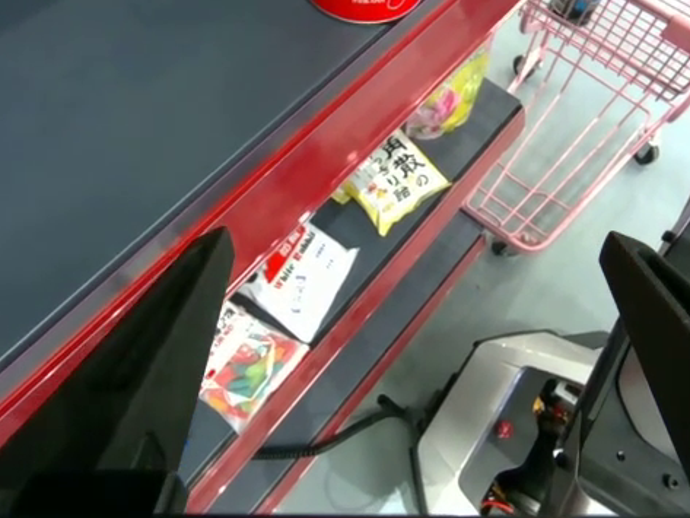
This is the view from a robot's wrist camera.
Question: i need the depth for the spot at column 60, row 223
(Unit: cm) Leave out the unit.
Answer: 20.1

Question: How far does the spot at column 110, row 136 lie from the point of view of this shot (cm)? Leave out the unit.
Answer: 21.6

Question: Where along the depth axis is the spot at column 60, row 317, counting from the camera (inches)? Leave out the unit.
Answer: 7.4

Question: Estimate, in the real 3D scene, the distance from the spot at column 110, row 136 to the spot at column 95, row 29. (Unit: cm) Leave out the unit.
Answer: 6.4

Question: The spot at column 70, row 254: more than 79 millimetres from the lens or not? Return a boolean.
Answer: True

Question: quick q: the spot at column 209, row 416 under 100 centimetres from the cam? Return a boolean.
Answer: True

